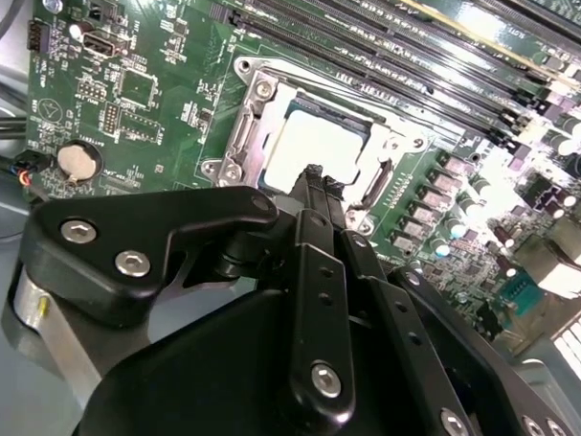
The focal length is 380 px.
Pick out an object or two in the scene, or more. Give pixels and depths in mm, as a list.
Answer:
- cpu (311,146): 187 mm

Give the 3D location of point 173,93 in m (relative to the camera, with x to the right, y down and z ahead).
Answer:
(-0.057, -0.061, 0.185)

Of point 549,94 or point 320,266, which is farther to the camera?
point 549,94

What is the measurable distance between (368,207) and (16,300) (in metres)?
0.168

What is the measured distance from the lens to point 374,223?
0.219 m

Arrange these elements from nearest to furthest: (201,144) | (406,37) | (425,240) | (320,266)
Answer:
(320,266), (406,37), (201,144), (425,240)

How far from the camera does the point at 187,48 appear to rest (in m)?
0.174

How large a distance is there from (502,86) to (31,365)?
239 millimetres

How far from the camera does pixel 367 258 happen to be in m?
0.116

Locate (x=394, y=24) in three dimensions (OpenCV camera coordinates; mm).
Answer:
(45, -84, 165)

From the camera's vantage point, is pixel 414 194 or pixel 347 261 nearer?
pixel 347 261

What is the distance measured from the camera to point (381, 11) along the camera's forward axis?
6.41 inches

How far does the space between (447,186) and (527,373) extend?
11.3cm

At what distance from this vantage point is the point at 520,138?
17.7cm

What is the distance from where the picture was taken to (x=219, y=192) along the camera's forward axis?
0.349 feet

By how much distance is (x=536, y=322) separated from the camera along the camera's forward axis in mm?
225

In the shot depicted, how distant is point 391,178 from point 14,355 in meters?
0.189

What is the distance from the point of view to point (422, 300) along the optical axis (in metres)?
0.109
